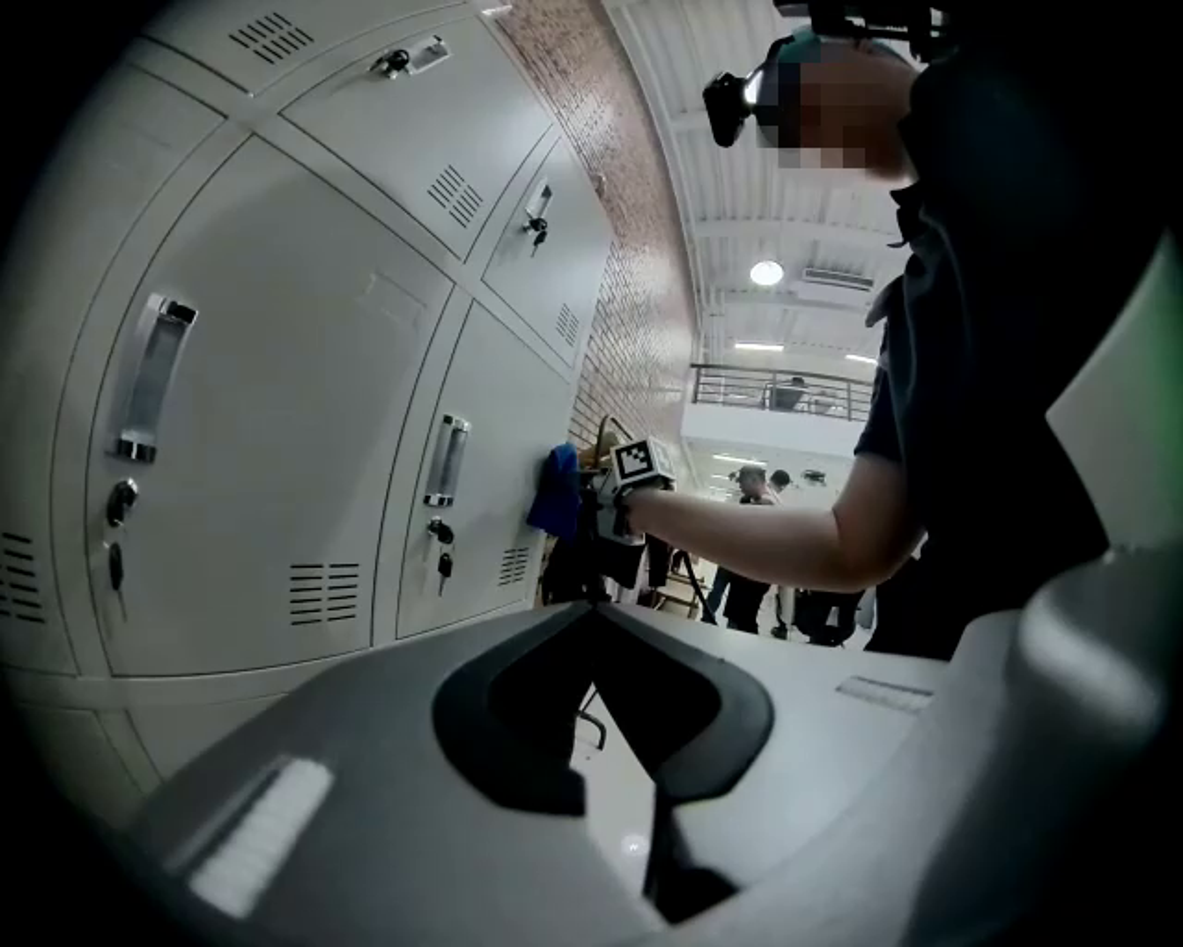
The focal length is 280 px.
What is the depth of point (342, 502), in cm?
20.1
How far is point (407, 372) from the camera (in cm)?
24.2
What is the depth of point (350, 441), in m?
0.202
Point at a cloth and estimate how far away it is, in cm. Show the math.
Pixel: (557, 491)
Endpoints: (548, 533), (573, 446)
Size in pixels = sqrt((573 - 548)**2 + (533 - 446)**2) = 91 px
True size ~ 16.1 cm
Distance = focal length * true size / size in pixels = 280 * 16.1 / 91 = 49.5 cm
